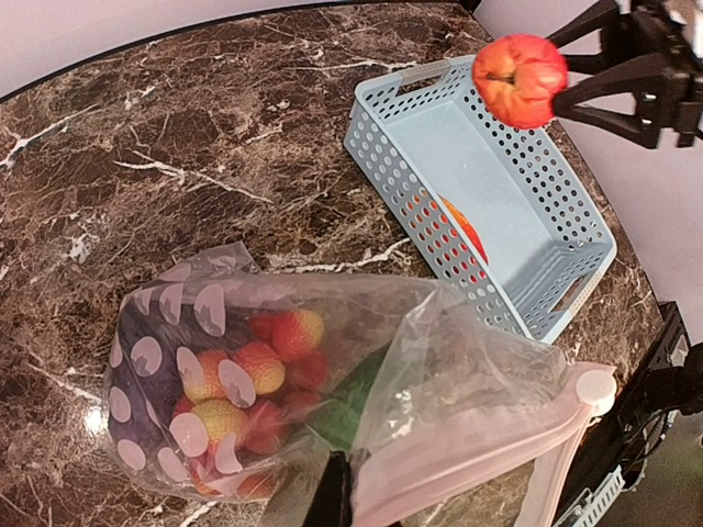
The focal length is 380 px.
Operator: For the surface at (481, 178) and the surface at (600, 385), whose distance to the camera is larger?
Robot: The surface at (481, 178)
Operator: how far apart the surface at (600, 385) and the surface at (79, 29)
Robot: Around 0.568 meters
Operator: So how far away from us is the surface at (546, 232) in this picture?
Robot: Around 0.442 meters
Operator: What depth does the camera see the surface at (227, 214) at?
Robot: Around 0.340 meters
Operator: From the camera, how far is the surface at (100, 475)?
Robot: Around 0.239 meters
Operator: Could you estimate how far the surface at (79, 29) is from the camera?
Robot: Around 0.317 meters
